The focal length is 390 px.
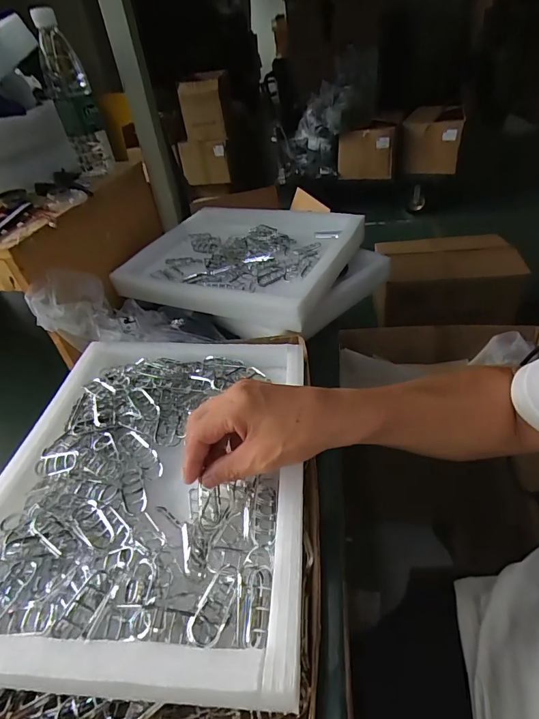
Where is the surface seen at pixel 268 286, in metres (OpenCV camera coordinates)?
(-0.002, -0.110, 0.587)

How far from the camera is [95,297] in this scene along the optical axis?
1.947ft

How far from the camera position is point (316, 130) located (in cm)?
234.9

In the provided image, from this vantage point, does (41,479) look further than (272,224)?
No

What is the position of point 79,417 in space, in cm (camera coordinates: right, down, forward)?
(-20.9, 6.3, 43.1)

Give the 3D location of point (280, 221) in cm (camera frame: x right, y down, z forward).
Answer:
(2.1, -25.5, 72.5)

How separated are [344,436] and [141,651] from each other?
0.199 metres

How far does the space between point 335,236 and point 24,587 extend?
2.018 ft

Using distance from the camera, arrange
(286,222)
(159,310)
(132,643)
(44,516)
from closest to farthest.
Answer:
(132,643), (44,516), (159,310), (286,222)

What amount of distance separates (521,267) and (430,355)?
0.653 metres

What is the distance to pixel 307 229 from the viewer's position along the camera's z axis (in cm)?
70.0

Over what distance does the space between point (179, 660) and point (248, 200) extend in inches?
56.58

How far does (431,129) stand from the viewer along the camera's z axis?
2.159 m

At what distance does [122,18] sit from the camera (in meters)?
0.629

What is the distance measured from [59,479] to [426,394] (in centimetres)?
35.0

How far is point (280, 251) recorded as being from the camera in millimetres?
645

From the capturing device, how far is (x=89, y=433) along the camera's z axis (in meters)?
0.406

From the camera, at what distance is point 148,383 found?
1.500 feet

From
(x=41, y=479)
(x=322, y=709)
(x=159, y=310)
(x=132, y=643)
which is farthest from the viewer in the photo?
(x=159, y=310)

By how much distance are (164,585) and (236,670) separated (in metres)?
0.082

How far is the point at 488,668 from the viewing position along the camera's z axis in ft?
1.119

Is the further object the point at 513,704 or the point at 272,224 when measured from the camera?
the point at 272,224
